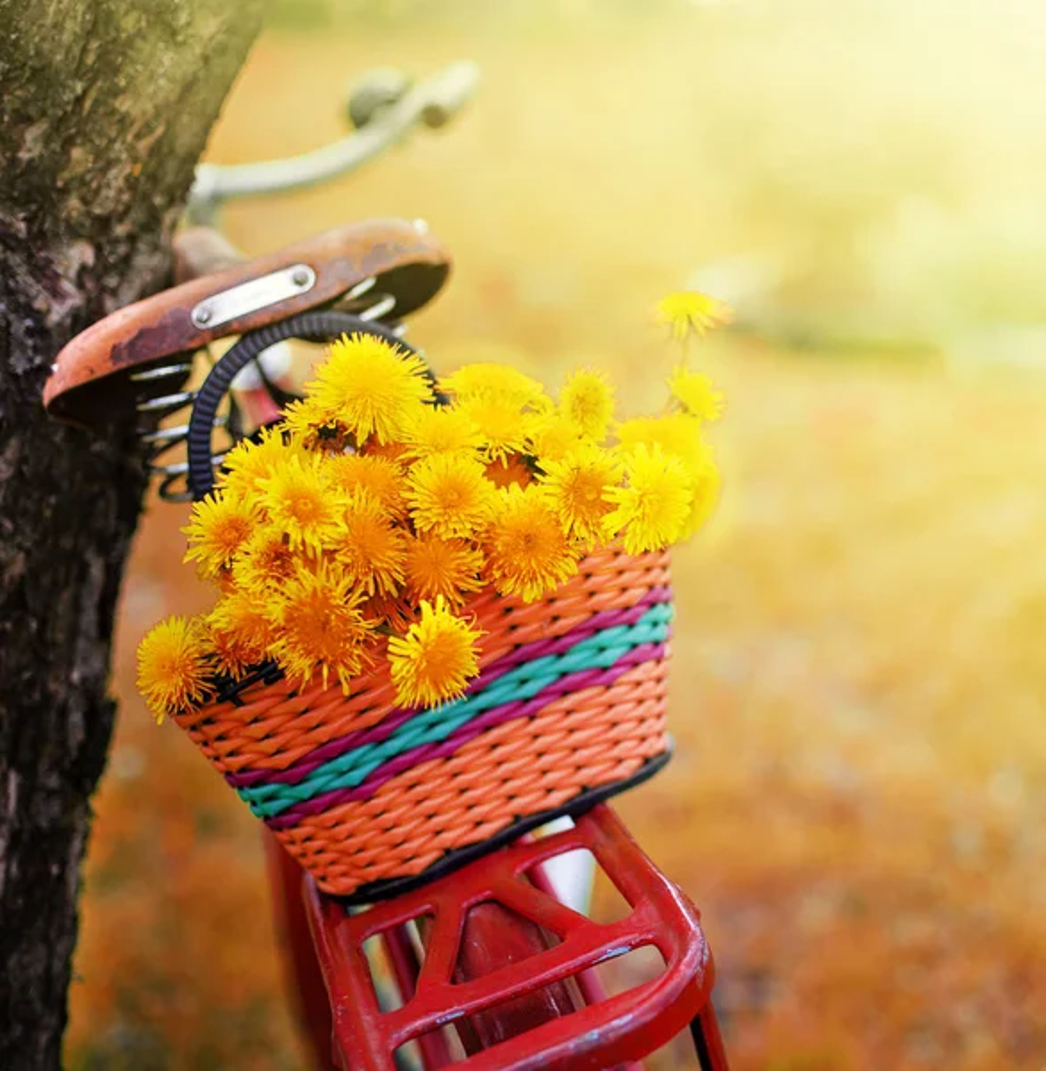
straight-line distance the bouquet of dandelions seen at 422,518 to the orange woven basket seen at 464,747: 0.107 m
